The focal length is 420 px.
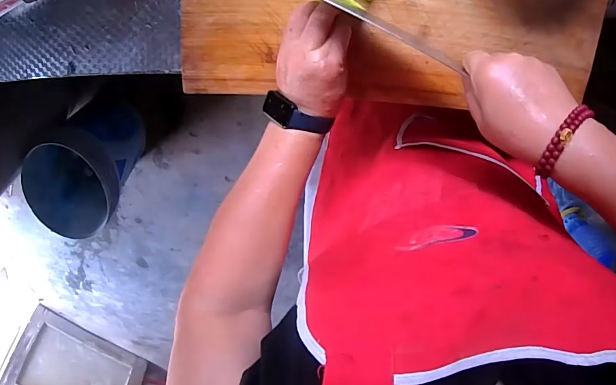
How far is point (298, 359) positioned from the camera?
21.7 centimetres

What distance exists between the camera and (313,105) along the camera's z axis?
15.09 inches

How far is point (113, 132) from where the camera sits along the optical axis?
114.7 centimetres

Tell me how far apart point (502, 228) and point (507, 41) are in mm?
252

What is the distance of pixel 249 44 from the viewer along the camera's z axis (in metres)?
0.425

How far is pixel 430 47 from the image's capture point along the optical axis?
0.412m

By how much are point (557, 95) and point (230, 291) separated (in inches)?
12.26

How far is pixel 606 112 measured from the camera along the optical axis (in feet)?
4.260

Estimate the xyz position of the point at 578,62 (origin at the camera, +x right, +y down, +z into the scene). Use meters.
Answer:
(0.314, -0.161, 0.402)

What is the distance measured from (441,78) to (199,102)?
96.4 cm

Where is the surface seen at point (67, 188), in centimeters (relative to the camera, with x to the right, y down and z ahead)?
(-73.0, -1.5, 110.3)

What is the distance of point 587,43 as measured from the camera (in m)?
0.382

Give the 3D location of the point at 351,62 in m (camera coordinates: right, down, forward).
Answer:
(0.044, -0.141, 0.435)

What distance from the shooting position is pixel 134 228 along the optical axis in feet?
4.875

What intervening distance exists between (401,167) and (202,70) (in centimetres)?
24.9

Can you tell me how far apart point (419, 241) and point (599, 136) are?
158 mm

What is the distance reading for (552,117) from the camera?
0.855 feet
